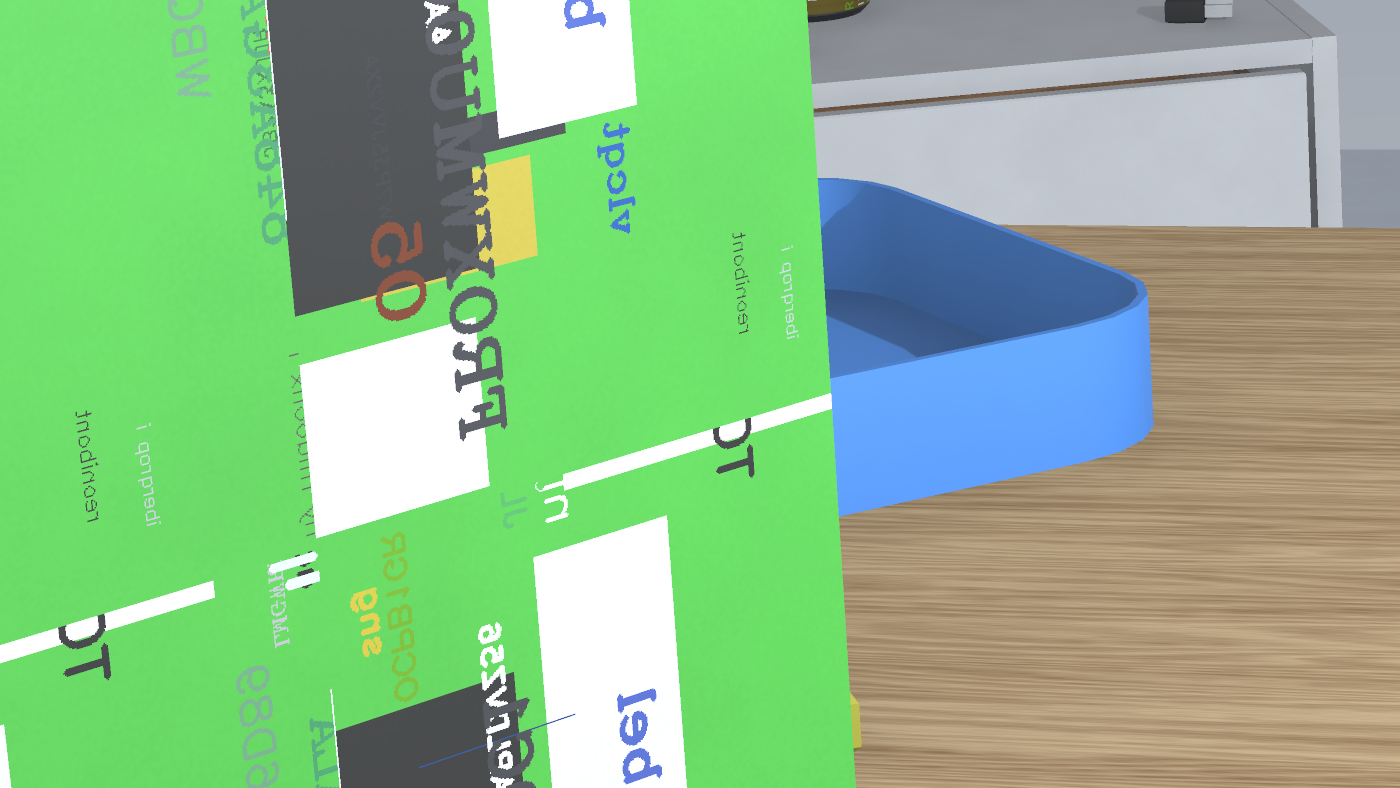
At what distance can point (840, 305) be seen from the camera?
53.79 inches

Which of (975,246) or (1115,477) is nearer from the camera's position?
(1115,477)

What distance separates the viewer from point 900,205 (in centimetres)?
135.5

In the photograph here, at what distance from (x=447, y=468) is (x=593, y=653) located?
3.9 centimetres

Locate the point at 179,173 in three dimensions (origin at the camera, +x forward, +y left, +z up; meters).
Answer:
(0.592, 0.065, 0.028)

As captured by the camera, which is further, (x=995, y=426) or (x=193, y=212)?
(x=995, y=426)

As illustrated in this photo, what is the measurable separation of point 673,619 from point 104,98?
0.123 metres

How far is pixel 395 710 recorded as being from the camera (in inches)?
24.75

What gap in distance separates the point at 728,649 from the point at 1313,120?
1851 mm

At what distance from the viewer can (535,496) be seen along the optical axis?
2.092 feet

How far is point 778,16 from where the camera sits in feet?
2.135

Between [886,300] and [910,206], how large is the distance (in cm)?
3.3

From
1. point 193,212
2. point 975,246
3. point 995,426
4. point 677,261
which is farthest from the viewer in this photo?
point 975,246

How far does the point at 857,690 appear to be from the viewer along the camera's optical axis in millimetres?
1059

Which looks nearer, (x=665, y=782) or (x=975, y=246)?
(x=665, y=782)

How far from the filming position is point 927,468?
3.911 ft

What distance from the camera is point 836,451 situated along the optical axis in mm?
1179

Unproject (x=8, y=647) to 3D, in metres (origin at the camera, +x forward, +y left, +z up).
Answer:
(0.587, 0.086, -0.032)

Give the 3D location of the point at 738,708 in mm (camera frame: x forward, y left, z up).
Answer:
(668, -5, -45)

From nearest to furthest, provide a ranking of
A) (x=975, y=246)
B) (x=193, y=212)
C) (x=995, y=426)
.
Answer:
(x=193, y=212) < (x=995, y=426) < (x=975, y=246)

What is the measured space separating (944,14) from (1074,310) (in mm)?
1326

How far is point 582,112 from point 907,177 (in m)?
1.822

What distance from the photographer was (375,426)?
61.8 cm
